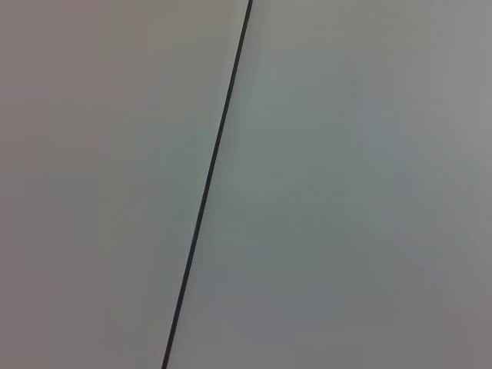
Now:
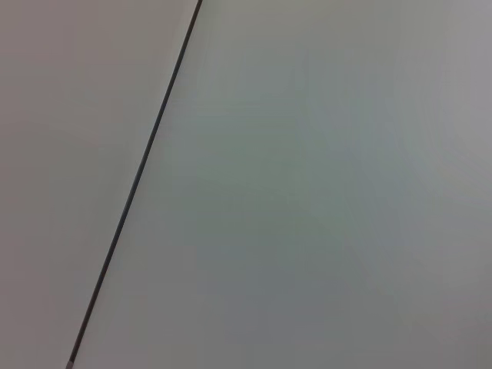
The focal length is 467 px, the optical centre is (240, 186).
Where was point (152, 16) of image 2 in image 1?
[201, 48]
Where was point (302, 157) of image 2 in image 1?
[366, 170]
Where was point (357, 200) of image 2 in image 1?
[429, 208]
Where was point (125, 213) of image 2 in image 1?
[195, 243]
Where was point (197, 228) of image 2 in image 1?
[266, 252]
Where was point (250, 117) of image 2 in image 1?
[308, 134]
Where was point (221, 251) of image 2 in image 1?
[294, 273]
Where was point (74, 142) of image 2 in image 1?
[141, 180]
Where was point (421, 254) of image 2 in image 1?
out of view
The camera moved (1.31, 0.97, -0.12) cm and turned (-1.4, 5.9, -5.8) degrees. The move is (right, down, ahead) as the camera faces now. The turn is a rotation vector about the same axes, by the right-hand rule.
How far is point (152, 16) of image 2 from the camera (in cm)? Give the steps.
Same point in image 1: (201, 48)
Lens distortion: small
Corrected for the turn = (201, 48) rotated by (1.4, -5.9, 5.8) degrees = (167, 28)
Shift in x = 167 - 152 = 15 px
Pixels from centre = 167 - 240 = -73 px
Depth = (focal length * move right - pixels from centre * move ahead) / shift = (467 * 1.31 - (-73) * (-0.12)) / 15 = (611.77 - 8.76) / 15 = 603.01 / 15 = 40.2 cm
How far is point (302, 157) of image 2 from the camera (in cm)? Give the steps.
Same point in image 1: (366, 170)
Lens distortion: small
Corrected for the turn = (366, 170) rotated by (1.4, -5.9, 5.8) degrees = (317, 169)
Shift in x = 317 - 302 = 15 px
Pixels from centre = 317 - 240 = 77 px
Depth = (focal length * move right - pixels from centre * move ahead) / shift = (467 * 1.31 - 77 * (-0.12)) / 15 = (611.77 - (-9.24)) / 15 = 621.01 / 15 = 41.4 cm
